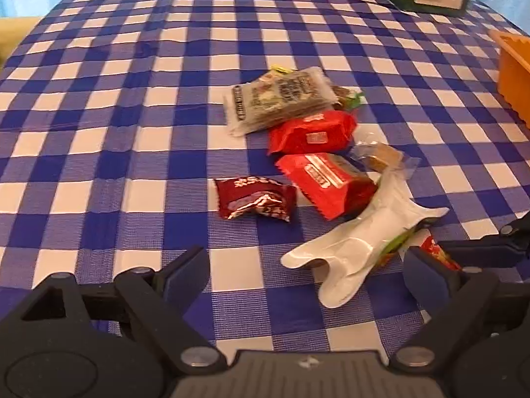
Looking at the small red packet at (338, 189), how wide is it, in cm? 5
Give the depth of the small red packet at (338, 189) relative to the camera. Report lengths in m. 0.20
